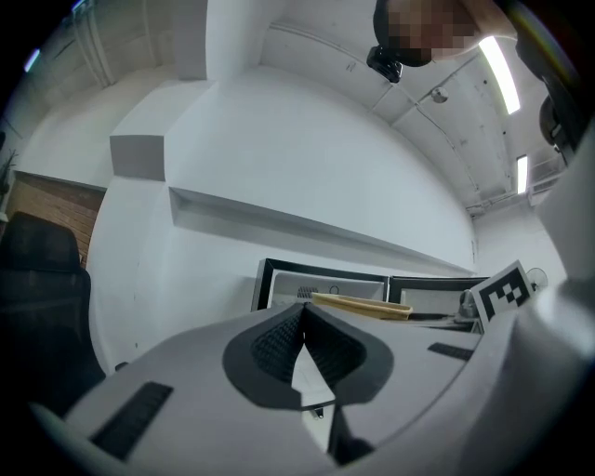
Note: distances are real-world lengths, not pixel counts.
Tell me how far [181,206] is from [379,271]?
1412 millimetres

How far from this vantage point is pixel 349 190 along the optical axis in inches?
33.04

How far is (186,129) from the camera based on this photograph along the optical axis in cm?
46.5

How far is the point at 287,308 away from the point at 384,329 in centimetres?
6.6

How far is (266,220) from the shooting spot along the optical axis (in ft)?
2.562

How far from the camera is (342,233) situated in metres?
0.854

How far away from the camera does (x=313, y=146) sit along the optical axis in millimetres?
817

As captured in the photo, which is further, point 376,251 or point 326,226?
point 376,251

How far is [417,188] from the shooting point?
123.4 cm

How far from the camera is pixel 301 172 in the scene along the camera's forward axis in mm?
743

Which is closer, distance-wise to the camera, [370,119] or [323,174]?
[323,174]

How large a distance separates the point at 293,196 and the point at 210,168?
437mm

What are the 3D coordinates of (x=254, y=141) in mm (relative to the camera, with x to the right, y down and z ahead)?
(-253, -533, 681)

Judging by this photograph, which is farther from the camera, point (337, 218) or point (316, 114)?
point (316, 114)

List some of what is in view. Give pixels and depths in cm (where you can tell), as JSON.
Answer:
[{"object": "container", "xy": [362, 304]}, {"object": "fridge", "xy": [320, 284], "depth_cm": 56.7}]

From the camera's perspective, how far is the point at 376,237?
84.5cm

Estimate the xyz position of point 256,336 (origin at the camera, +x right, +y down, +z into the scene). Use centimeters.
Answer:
(-2.2, 5.0, 6.0)

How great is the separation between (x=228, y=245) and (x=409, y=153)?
2.195 m
